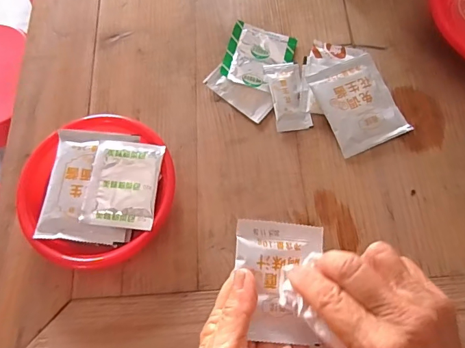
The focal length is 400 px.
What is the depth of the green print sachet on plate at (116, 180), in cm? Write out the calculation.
Edge pixels: (130, 142), (116, 227)
Real size ~ 8.1 cm
Size in the image = sqrt((130 - 116)**2 + (227 - 142)**2) = 86 px
Distance = focal length * real size / size in the image = 400 * 8.1 / 86 = 37.7 cm
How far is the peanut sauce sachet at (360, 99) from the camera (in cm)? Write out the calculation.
Edge pixels: (339, 62), (379, 144)
Real size ~ 9.7 cm
Size in the image = sqrt((379 - 339)**2 + (144 - 62)**2) = 91 px
Distance = focal length * real size / size in the image = 400 * 9.7 / 91 = 42.6 cm
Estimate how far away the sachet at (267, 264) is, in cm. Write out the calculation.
Edge pixels: (278, 222), (278, 343)
Real size ~ 8.5 cm
Size in the image = 343 - 222 = 121 px
Distance = focal length * real size / size in the image = 400 * 8.5 / 121 = 28.1 cm
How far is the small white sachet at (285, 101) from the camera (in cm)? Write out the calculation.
Edge pixels: (282, 63), (297, 130)
Real size ~ 7.4 cm
Size in the image = sqrt((297 - 282)**2 + (130 - 63)**2) = 69 px
Distance = focal length * real size / size in the image = 400 * 7.4 / 69 = 42.9 cm
